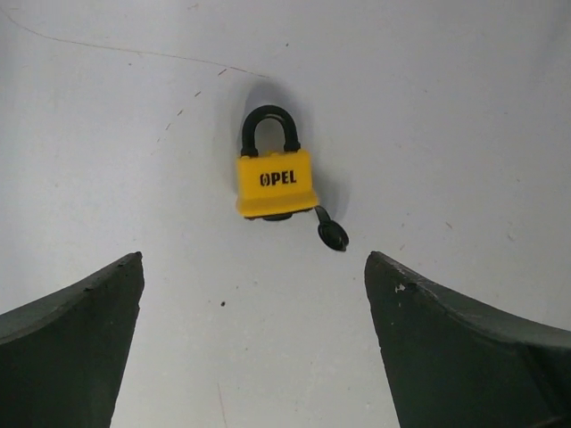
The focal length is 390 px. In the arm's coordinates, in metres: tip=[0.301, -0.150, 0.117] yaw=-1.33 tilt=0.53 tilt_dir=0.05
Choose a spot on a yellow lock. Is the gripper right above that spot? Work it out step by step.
Yellow lock: pixel (277, 192)
Spot straight below the gripper: (238, 198)
Error right in the image ≈ 0.023 m
Error up in the image ≈ 0.004 m
Image right, in the arm's axes = (cos(yaw), sin(yaw)) = (cos(-1.33), sin(-1.33)) = (0.238, -0.971)
Image up, in the arm's axes = (-sin(yaw), cos(yaw)) = (0.971, 0.238)
Move = error right × image right + error up × image up = 0.023 × (0.238, -0.971) + 0.004 × (0.971, 0.238) = (0.009, -0.021) m
Goal = tip + move = (0.301, -0.150) + (0.009, -0.021) = (0.310, -0.171) m
Distance to move = √(0.009² + (-0.021)²) = 0.023 m
Lined up (within 0.02 m)? 0.023 ≥ 0.02, so no
